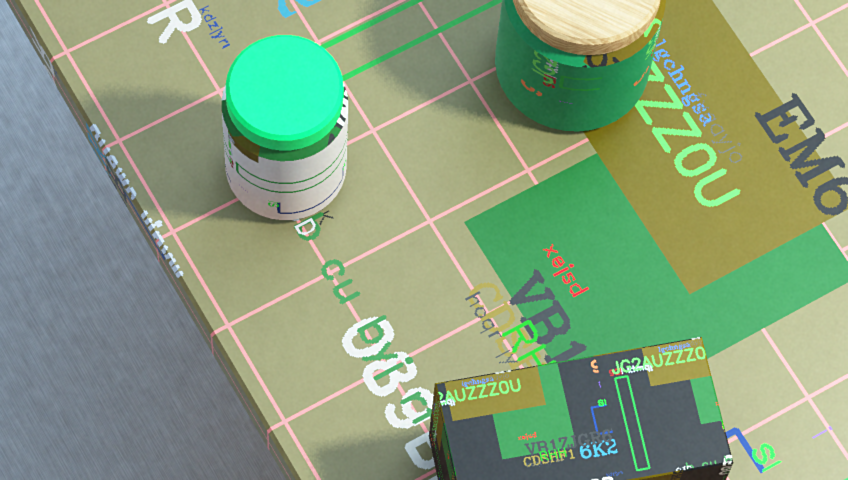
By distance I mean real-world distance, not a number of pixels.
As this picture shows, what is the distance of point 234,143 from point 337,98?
5.7cm

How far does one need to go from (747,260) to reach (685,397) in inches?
5.26

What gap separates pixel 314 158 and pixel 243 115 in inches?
1.69

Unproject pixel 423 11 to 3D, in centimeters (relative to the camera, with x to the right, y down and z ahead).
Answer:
(0.0, -11.9, 148.7)

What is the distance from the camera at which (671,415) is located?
1.324m

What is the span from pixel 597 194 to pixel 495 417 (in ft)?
0.574

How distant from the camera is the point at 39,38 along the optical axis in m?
1.474

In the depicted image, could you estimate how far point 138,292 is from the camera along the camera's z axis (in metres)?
2.113

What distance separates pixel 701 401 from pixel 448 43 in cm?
26.1

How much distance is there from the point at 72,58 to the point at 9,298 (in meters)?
0.664

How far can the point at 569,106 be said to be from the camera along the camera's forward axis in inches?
56.31

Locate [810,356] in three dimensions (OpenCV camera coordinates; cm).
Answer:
(19.1, 5.8, 141.9)

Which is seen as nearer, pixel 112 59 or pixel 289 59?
pixel 289 59

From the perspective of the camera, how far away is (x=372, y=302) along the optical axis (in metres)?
1.422

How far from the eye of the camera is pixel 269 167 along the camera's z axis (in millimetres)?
1375

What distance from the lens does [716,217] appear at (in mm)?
1447

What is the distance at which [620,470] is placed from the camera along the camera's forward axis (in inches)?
51.68

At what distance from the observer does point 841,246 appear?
1.443 metres

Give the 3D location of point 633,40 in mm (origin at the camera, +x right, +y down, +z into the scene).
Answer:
(101, -97, 1387)

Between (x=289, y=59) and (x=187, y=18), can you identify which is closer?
(x=289, y=59)
